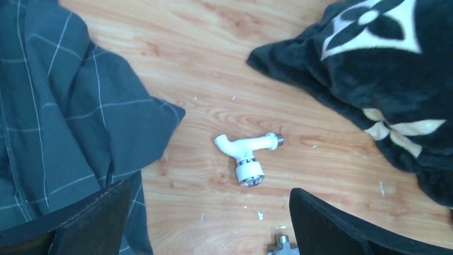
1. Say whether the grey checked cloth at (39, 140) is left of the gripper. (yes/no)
yes
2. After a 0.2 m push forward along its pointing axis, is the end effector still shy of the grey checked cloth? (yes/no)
no
